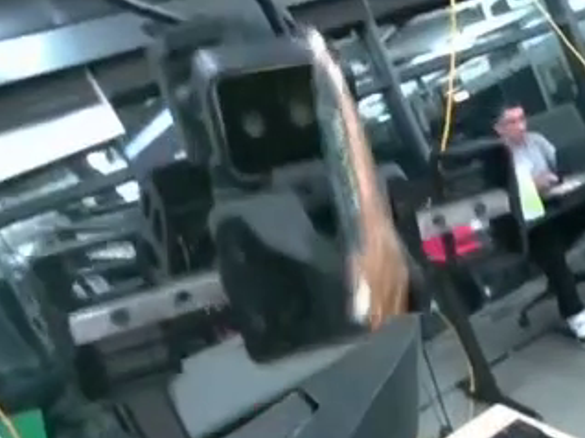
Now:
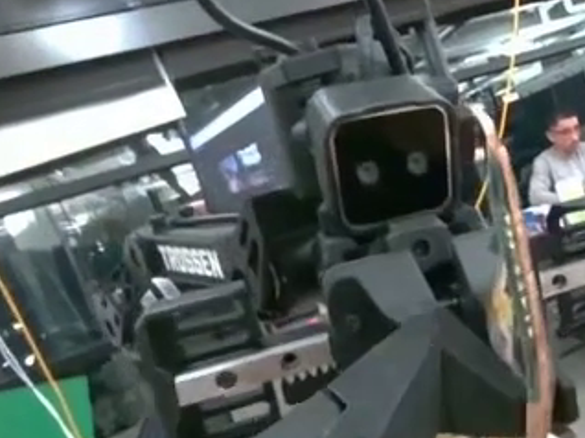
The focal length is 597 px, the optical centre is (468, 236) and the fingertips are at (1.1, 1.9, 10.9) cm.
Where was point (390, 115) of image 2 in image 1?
[271, 70]
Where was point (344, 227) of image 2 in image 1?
[234, 178]
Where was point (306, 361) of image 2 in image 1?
[199, 298]
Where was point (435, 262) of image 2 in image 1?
[318, 202]
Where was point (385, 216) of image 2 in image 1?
[272, 165]
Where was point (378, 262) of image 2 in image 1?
[262, 201]
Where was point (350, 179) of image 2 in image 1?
[238, 133]
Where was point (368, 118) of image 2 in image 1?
[249, 73]
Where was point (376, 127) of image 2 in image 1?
[258, 84]
